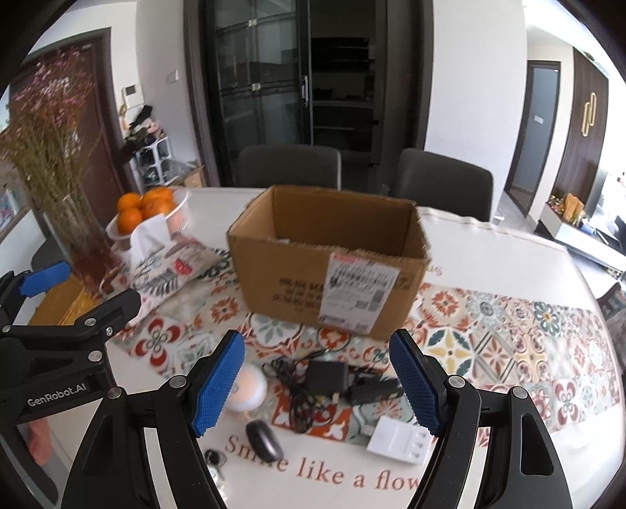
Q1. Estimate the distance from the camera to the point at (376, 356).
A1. 322 mm

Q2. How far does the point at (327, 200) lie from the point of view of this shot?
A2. 369 mm

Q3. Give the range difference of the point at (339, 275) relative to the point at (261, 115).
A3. -1115 mm

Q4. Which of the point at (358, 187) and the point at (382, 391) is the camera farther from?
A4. the point at (358, 187)

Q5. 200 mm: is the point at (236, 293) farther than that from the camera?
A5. yes

